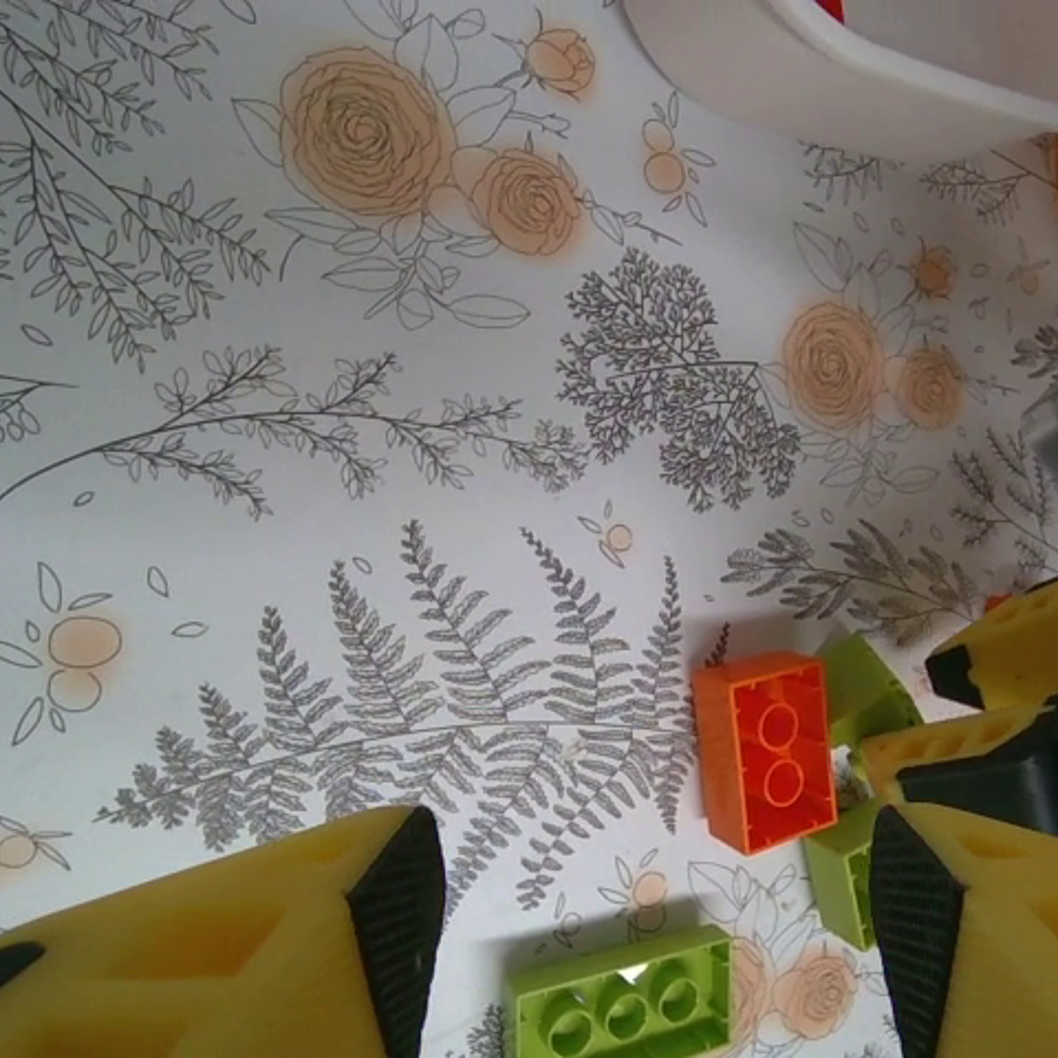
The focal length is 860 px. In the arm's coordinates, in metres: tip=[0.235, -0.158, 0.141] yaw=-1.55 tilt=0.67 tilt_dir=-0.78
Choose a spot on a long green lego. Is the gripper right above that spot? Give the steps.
Long green lego: at (624, 999)
Going straight down, the gripper lands at: (387, 674)
Error right in the picture ≈ 0.057 m
Error up in the picture ≈ -0.090 m
Picture right, in the arm's axes = (cos(yaw), sin(yaw)) = (cos(-1.55), sin(-1.55)) = (0.021, -1.000)
Picture up, in the arm's axes = (-sin(yaw), cos(yaw)) = (1.000, 0.021)
Move = error right × picture right + error up × picture up = 0.057 × (0.021, -1.000) + (-0.090) × (1.000, 0.021) = (-0.089, -0.059) m
Target = tip + move = (0.235, -0.158) + (-0.089, -0.059) = (0.146, -0.217) m
Distance to move = √((-0.089)² + (-0.059)²) = 0.107 m
Lined up (within 0.02 m)? 0.107 ≥ 0.02, so no
